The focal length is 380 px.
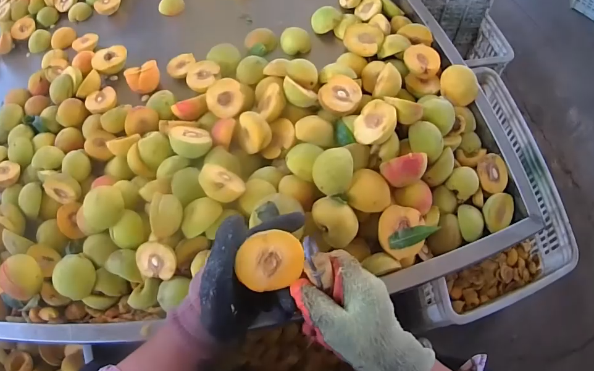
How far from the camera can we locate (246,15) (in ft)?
2.368

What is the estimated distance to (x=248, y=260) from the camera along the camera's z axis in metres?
0.355

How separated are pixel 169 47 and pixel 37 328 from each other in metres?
0.557

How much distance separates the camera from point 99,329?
0.413 m

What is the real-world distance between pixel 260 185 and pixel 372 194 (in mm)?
142

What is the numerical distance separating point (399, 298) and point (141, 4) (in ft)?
2.974

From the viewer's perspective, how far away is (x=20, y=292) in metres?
0.385

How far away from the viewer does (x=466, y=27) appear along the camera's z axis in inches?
36.03

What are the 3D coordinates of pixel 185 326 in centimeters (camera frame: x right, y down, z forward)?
(-10.1, 14.2, 34.2)

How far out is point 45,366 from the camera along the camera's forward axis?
58.0 cm

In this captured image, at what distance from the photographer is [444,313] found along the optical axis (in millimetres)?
617

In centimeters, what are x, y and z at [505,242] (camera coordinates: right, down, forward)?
(29.5, 8.9, 46.9)

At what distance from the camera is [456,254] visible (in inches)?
17.99

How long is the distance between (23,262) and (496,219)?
658 millimetres

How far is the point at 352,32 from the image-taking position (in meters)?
0.635

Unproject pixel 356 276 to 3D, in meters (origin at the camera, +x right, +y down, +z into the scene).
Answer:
(0.058, 0.085, 0.344)

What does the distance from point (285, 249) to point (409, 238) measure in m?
0.185
